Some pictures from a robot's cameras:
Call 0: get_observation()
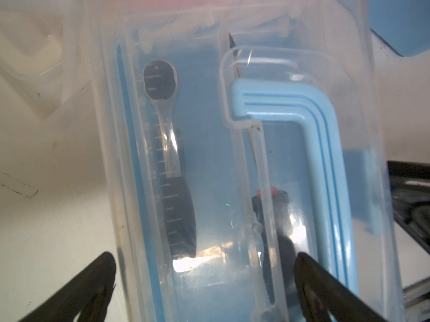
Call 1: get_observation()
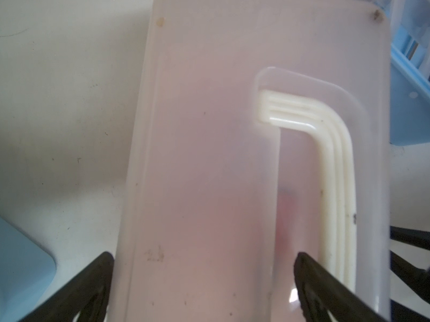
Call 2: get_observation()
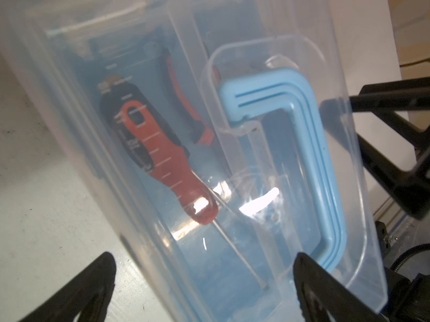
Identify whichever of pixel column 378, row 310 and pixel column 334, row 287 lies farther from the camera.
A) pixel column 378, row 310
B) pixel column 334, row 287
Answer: A
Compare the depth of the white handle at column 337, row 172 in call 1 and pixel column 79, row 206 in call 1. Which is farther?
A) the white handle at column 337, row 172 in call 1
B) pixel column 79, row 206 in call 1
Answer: B
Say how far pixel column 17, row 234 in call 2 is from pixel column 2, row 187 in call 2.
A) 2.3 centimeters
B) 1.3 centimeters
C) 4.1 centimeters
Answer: C
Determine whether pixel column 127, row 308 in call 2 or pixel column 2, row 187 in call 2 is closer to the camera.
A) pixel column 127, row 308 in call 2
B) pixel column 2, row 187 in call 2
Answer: B
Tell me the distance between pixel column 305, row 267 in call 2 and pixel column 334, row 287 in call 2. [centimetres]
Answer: 1.6 centimeters
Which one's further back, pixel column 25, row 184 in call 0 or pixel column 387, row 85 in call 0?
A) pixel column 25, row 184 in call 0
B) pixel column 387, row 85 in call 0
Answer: B
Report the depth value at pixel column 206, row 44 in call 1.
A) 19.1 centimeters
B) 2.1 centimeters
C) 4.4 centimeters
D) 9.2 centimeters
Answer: D
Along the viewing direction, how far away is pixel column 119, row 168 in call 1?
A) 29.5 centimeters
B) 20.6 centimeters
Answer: B
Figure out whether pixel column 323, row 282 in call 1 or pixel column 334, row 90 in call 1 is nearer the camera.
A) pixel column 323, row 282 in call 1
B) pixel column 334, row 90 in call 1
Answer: A
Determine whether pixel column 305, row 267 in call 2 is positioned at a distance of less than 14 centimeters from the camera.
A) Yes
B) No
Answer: A
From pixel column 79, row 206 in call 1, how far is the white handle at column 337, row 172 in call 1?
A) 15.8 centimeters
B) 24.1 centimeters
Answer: B
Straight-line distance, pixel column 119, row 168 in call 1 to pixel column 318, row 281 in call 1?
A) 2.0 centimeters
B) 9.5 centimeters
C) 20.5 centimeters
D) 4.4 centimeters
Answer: C
